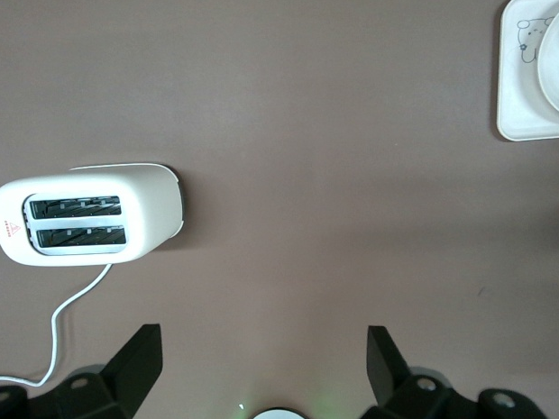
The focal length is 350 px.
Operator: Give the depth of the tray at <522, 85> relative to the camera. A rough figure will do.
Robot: 56cm.
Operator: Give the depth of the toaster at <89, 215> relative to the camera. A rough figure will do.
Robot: 49cm.
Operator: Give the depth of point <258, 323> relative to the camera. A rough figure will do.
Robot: 67cm.
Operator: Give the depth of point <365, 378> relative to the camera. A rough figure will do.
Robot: 68cm.
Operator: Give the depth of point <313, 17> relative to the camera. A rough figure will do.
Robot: 56cm.
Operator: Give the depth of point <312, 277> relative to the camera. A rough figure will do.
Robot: 65cm.
